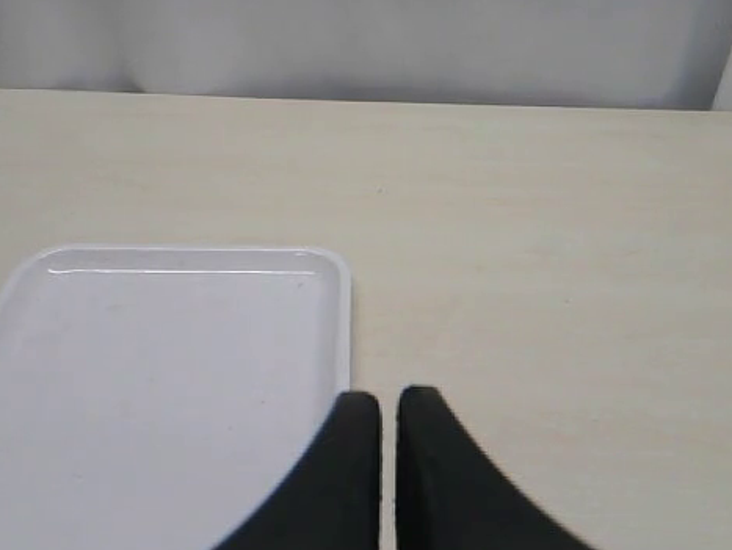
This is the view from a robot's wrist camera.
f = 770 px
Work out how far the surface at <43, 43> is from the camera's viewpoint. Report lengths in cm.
68.7 cm.
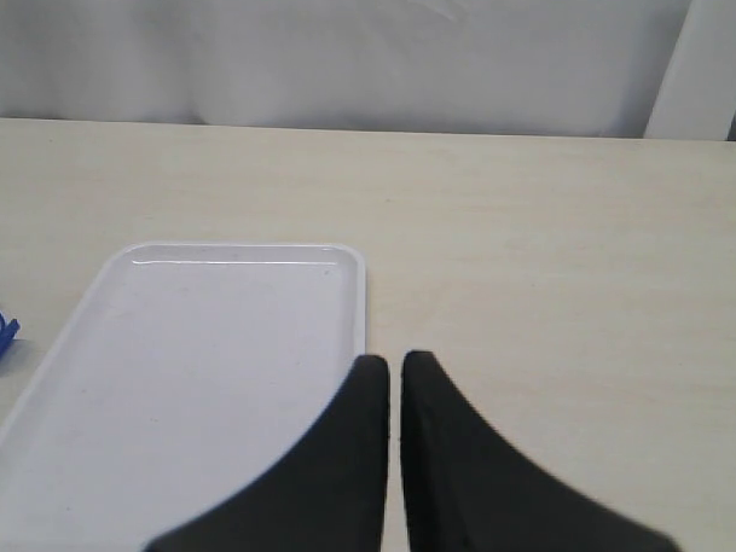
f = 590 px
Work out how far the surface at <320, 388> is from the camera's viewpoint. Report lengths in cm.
37.5 cm.
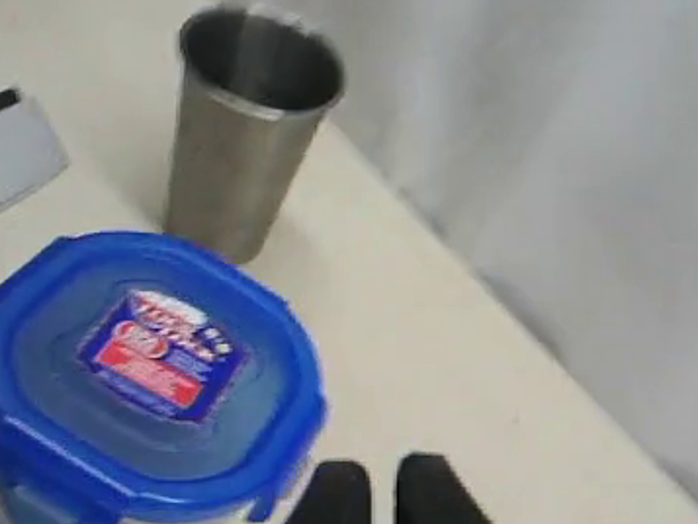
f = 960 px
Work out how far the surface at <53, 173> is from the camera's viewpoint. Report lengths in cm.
25.0 cm.
